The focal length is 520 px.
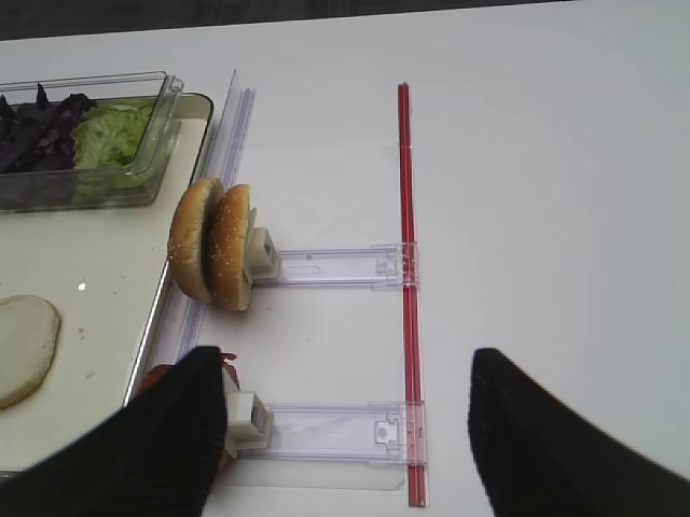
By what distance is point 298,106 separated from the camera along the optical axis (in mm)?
541

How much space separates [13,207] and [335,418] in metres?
0.357

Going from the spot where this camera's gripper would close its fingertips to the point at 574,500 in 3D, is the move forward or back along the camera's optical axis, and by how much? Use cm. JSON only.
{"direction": "back", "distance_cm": 5.1}

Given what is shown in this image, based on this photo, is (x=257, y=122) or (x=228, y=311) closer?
(x=228, y=311)

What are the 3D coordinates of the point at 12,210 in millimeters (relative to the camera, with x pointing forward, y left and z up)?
(485, 306, 29)

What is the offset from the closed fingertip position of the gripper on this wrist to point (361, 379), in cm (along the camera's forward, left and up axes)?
(23.9, -1.0, -6.1)

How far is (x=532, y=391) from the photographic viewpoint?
0.095 metres

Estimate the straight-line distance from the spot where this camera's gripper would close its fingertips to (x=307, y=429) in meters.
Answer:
0.240

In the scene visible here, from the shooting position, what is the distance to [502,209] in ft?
1.426

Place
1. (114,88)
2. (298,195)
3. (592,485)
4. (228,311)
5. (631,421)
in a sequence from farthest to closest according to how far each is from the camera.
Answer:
(114,88)
(298,195)
(228,311)
(631,421)
(592,485)

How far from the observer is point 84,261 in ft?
1.451

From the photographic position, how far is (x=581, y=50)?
0.551 meters

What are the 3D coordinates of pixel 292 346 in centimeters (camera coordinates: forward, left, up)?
(37.8, 4.0, -7.5)

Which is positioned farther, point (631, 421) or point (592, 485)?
point (631, 421)

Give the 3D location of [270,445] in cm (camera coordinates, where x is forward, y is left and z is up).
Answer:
(33.7, 5.0, -12.9)

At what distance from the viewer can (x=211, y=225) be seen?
36.1cm

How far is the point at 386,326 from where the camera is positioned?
0.380 meters

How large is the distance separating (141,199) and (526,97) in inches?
14.74

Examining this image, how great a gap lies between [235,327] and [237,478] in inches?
4.16

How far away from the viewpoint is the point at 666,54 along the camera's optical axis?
1.748 feet

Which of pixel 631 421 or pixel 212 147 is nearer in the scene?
pixel 631 421

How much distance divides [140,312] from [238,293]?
0.340 ft

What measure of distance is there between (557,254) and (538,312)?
5.5cm

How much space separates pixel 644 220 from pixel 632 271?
0.052 metres

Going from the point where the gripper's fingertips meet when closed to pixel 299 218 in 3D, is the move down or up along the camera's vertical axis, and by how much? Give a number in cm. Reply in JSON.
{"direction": "up", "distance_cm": 5.4}

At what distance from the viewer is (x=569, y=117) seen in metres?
0.492

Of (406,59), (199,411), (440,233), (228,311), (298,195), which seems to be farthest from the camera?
(406,59)
